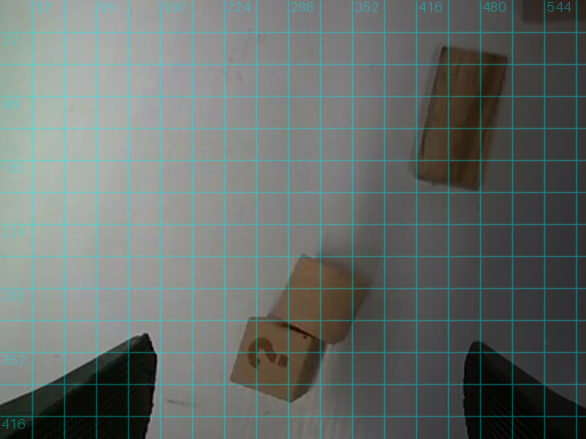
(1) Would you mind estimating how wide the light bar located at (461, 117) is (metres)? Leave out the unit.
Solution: 0.030
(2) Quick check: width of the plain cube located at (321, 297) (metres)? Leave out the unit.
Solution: 0.034
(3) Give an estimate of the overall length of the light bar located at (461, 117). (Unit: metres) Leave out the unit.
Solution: 0.060
